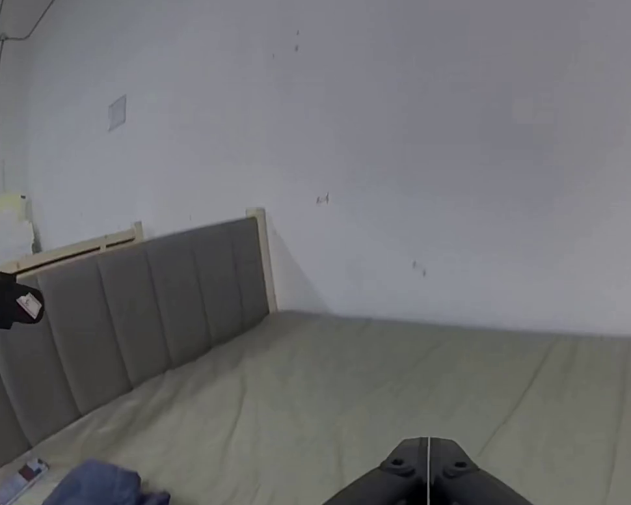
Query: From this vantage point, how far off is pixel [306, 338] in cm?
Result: Around 111.1 cm.
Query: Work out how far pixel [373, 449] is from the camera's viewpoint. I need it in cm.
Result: Around 56.5 cm.
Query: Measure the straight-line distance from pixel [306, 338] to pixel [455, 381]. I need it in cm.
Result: Around 50.3 cm.
